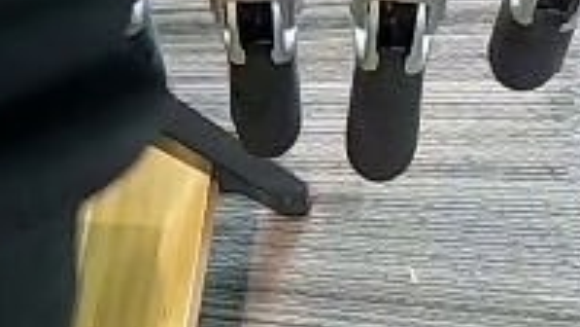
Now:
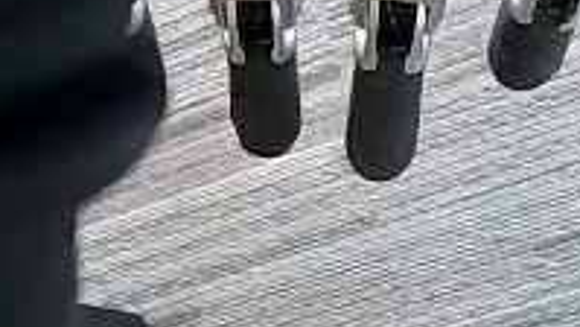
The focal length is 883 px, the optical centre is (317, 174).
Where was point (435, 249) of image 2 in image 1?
out of view
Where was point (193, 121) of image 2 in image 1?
hidden
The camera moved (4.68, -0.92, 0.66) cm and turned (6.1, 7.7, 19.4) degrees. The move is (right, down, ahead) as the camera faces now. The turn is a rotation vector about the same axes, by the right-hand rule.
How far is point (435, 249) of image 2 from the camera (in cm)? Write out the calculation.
Same point in image 1: out of view, so can't triangulate
Estimated depth ≈ 58.7 cm
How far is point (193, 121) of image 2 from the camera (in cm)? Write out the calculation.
Same point in image 1: hidden, so can't triangulate
Estimated depth ≈ 67.1 cm
